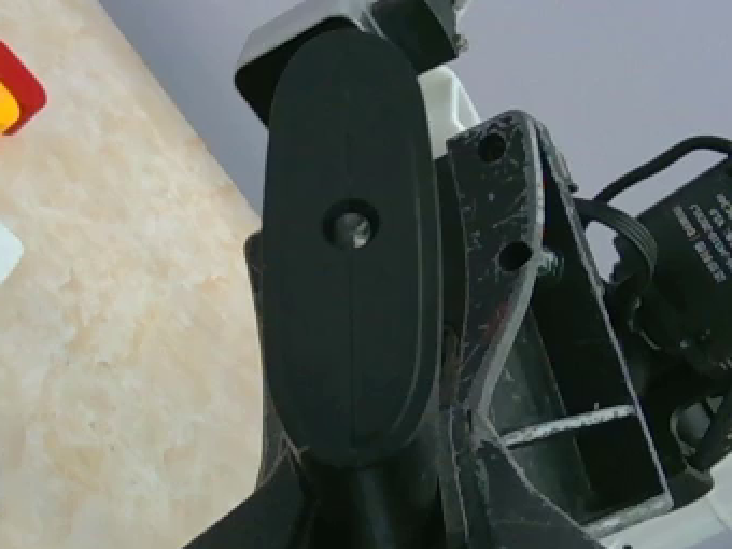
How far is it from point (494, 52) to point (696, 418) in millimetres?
567

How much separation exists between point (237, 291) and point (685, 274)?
20.96 inches

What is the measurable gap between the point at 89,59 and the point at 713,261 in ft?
2.112

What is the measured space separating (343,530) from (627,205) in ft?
2.457

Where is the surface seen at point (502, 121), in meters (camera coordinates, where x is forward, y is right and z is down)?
(0.228, 0.034, -0.037)

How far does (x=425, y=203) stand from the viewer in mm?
81

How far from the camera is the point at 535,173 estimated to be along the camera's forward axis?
21.9cm

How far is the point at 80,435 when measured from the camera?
21.32 inches

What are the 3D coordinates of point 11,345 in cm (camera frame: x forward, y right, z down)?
(54.1, -20.4, 4.1)

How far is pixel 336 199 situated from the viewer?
8.1 cm

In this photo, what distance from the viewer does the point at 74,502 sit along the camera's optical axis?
0.509 metres

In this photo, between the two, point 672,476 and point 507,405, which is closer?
point 507,405

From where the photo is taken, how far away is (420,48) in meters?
0.261

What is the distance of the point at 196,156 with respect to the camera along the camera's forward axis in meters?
0.852

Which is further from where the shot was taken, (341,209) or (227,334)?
(227,334)

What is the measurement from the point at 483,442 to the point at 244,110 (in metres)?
0.822

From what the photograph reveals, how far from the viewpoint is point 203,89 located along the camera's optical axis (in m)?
0.929

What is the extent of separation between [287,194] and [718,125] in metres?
0.799

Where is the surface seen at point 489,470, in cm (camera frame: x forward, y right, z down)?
(11.8, 1.6, 2.5)

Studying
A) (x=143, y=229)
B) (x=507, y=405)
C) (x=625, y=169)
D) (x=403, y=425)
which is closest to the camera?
(x=403, y=425)

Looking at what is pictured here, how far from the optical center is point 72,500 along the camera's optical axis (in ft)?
1.671

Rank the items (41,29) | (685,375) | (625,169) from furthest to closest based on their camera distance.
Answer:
1. (625,169)
2. (41,29)
3. (685,375)

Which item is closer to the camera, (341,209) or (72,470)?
(341,209)
